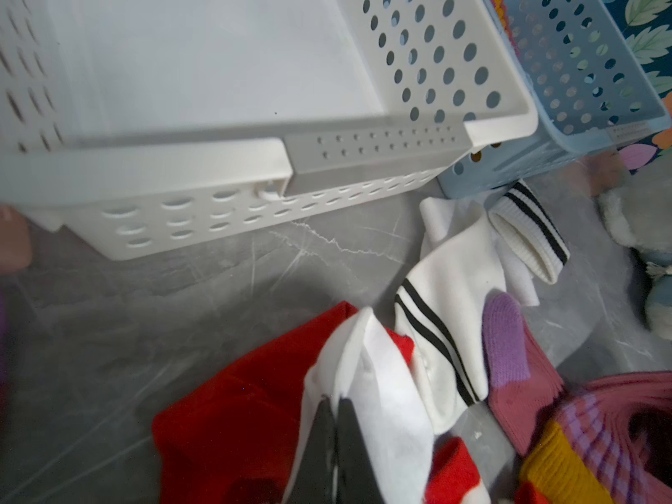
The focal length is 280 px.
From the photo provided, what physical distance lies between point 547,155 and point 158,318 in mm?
227

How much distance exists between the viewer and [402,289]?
6.96 inches

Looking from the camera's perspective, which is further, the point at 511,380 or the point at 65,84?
the point at 511,380

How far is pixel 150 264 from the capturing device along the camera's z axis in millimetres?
129

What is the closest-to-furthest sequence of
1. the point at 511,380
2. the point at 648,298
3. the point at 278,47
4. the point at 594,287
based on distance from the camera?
the point at 511,380, the point at 278,47, the point at 594,287, the point at 648,298

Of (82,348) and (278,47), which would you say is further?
(278,47)

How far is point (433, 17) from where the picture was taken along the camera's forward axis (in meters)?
0.176

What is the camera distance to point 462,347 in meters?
0.165

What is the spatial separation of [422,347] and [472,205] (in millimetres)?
113

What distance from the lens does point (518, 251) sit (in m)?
0.231

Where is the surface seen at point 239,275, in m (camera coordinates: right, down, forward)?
(-0.049, 0.011, 0.143)

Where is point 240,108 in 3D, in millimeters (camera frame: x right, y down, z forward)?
(-57, -79, 167)

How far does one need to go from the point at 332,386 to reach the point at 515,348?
133 millimetres

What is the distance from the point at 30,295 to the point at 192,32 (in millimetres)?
151

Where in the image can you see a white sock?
(382, 383)

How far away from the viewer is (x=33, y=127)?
109 millimetres

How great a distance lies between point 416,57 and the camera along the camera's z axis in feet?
0.644

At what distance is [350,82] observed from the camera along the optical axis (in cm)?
21.2
